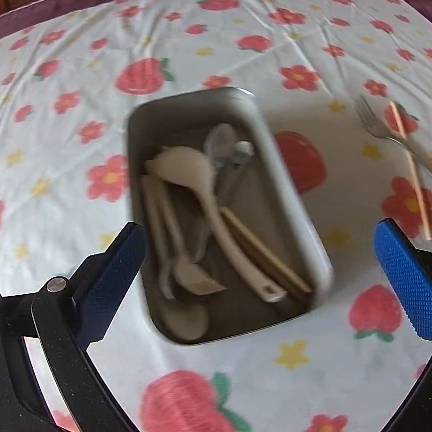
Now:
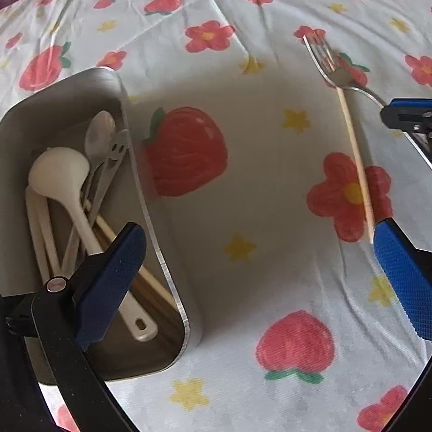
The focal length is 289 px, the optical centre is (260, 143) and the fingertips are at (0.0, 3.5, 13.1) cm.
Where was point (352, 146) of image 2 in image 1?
[412, 173]
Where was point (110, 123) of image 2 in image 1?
[233, 134]
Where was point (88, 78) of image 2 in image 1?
[219, 94]
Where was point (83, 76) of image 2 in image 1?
[214, 92]
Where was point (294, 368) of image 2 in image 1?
[374, 329]
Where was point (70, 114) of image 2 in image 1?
[189, 121]
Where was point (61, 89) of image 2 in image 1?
[191, 98]
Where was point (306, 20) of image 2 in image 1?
[372, 75]
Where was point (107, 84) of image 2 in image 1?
[237, 102]
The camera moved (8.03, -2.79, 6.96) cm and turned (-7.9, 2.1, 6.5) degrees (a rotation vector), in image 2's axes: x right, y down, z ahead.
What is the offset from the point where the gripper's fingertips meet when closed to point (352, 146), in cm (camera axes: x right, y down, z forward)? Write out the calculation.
Match in image 1: (412, 173)
Lens distortion: too large to triangulate
Estimated depth ≈ 22.5 cm
Right of the camera ≈ 7.4 cm
Down from the camera ≈ 0.3 cm
From the fingertips = (right, down, depth) - fingertips = (7.4, 0.3, 22.5) - (0.0, 3.5, 13.1) = (7.4, -3.2, 9.4) cm
Would closing now pinch that exact spot? no
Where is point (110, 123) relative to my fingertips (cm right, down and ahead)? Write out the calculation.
Match in image 1: (233, 134)
Lens distortion: too large to triangulate
Estimated depth ≈ 21.3 cm
Right of the camera ≈ -12.3 cm
Down from the camera ≈ -1.6 cm
From the fingertips = (right, down, depth) - fingertips = (-12.3, -1.6, 21.3) - (0.0, 3.5, 13.1) = (-12.3, -5.1, 8.2) cm
Would closing now pinch that exact spot? no
